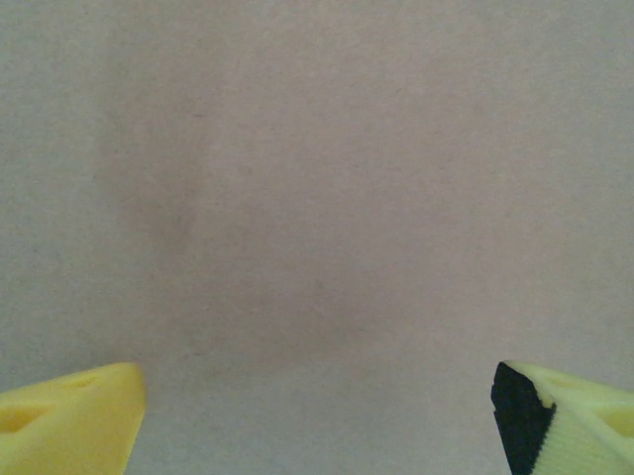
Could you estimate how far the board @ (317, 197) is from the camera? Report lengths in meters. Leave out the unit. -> 0.118
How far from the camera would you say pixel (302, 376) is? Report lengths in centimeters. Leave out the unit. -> 11.9
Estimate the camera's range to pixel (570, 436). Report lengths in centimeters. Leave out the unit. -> 6.5
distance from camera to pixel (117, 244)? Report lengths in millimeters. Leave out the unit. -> 104
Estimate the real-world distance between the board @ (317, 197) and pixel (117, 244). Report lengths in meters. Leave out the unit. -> 0.058
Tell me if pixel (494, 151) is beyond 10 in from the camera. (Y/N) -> N.
